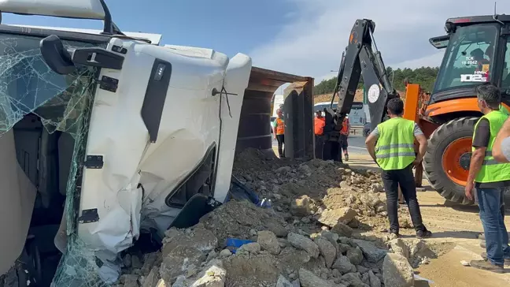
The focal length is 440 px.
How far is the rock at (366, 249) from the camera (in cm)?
323.8
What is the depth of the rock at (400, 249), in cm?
351.1
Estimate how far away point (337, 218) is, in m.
4.242
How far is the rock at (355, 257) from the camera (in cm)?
312.8
